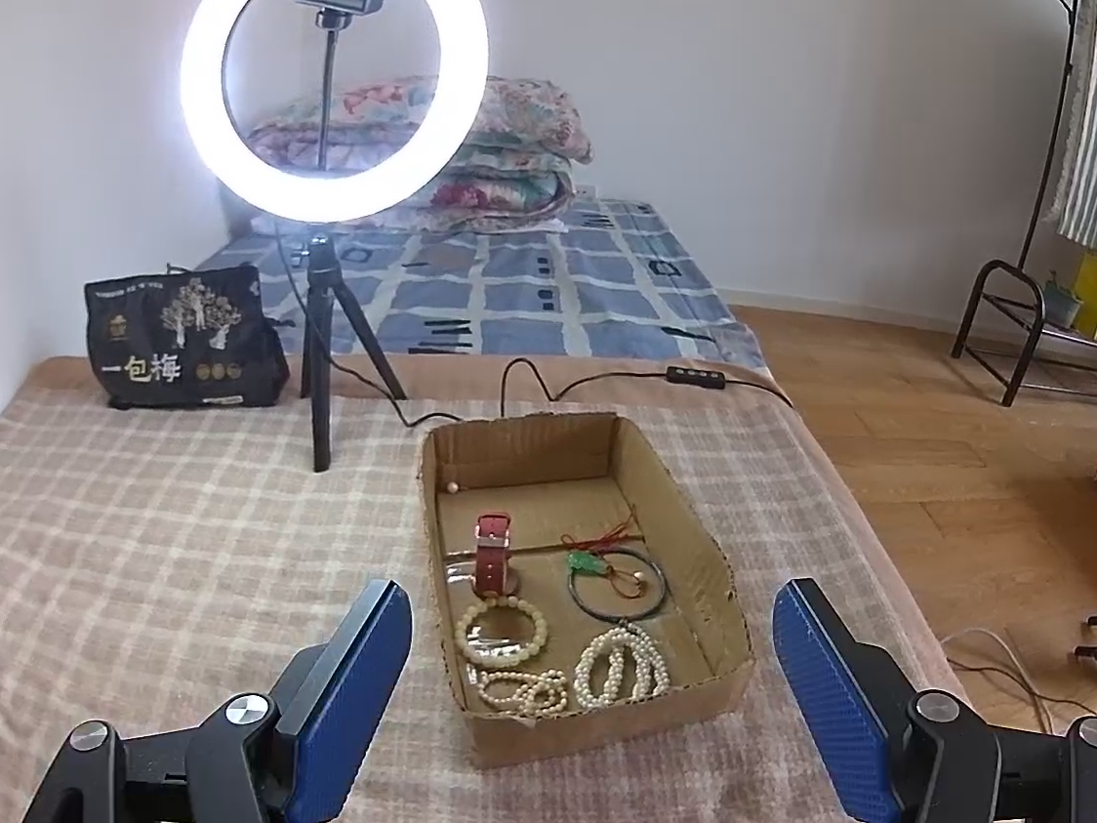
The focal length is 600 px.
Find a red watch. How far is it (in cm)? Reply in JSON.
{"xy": [493, 556], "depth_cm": 36.3}
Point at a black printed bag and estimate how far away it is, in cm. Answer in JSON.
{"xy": [181, 351], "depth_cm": 51.7}
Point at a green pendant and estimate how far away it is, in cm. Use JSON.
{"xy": [585, 564], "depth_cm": 42.4}
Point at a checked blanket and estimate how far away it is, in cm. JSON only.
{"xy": [146, 561], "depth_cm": 36.9}
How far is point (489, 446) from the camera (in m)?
0.479
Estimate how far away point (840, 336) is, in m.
1.757
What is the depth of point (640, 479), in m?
0.471
